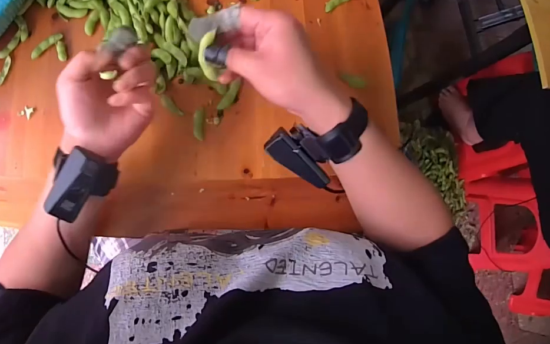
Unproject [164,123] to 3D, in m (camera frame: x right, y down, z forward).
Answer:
(-0.128, -0.055, 0.404)

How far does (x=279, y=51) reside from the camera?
294 millimetres

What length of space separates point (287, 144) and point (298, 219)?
11.9 centimetres

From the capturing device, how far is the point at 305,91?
0.304 metres

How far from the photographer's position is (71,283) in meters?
0.327

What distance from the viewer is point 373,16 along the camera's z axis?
1.465 feet

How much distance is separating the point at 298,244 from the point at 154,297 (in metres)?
0.123

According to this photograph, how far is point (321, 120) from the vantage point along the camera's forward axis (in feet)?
1.040

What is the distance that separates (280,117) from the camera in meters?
0.422

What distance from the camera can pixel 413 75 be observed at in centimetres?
137.4

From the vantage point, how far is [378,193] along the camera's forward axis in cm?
35.8

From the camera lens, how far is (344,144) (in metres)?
0.321

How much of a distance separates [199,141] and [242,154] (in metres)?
0.053

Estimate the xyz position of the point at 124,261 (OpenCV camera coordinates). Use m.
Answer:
(-0.122, 0.079, 0.281)

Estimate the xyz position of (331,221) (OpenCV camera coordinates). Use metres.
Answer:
(0.070, 0.061, 0.437)
